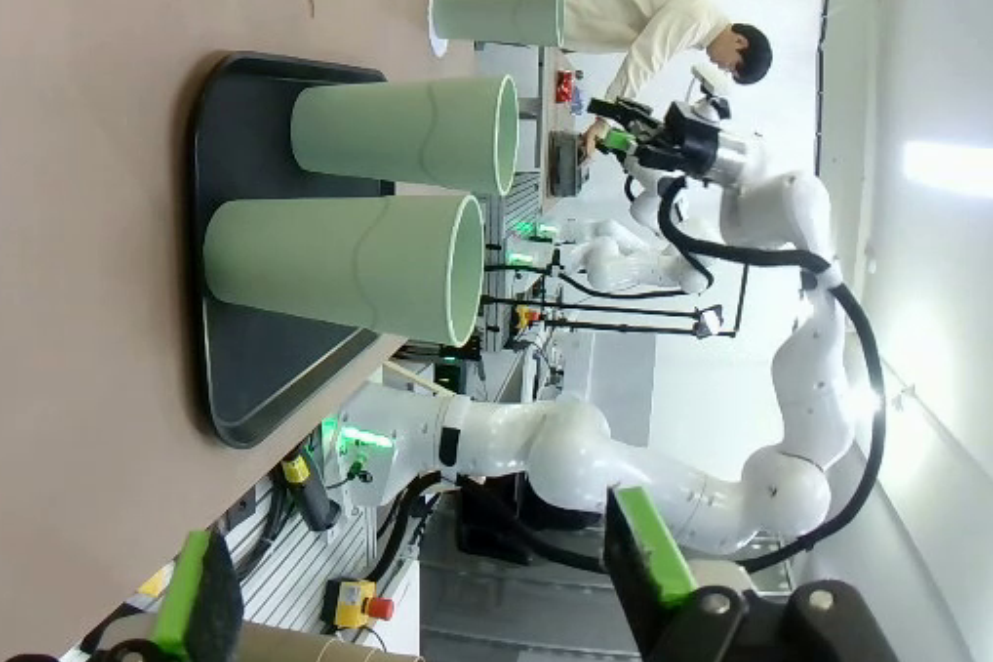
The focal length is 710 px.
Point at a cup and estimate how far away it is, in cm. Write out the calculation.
Location: (445, 133)
Endpoints: (404, 82), (404, 180)
Size in the image = 180 - 82 = 98 px
Actual size ≈ 6.5 cm
Distance from the camera = focal length × actual size / size in the image = 710 × 6.5 / 98 = 47.1 cm
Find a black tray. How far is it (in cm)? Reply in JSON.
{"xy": [264, 360], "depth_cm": 50.0}
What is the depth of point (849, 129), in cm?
386.9
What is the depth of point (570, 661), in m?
2.99
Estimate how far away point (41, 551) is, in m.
0.28
